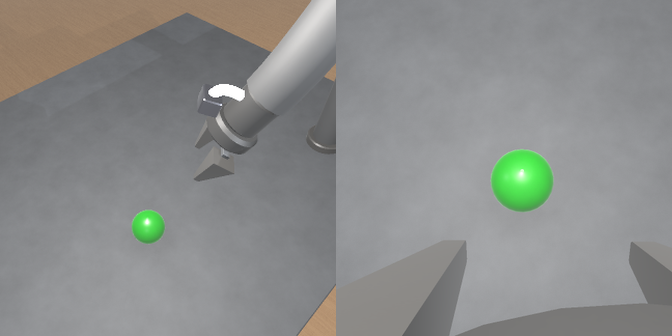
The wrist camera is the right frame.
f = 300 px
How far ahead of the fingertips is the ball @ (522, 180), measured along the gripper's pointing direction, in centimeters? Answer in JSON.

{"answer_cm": 17.5}

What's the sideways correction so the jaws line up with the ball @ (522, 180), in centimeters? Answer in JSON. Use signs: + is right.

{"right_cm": -0.9}

